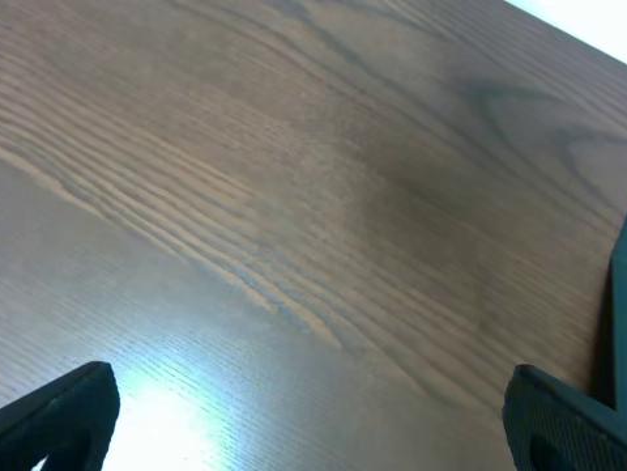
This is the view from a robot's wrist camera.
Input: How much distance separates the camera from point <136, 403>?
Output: About 12.7 inches from the camera.
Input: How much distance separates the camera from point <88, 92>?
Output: About 14.1 inches from the camera.
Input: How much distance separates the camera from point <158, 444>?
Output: About 12.6 inches from the camera.
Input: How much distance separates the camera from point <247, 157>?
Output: About 14.1 inches from the camera.
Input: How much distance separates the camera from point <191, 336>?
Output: About 13.1 inches from the camera.
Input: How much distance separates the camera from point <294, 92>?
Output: About 14.6 inches from the camera.
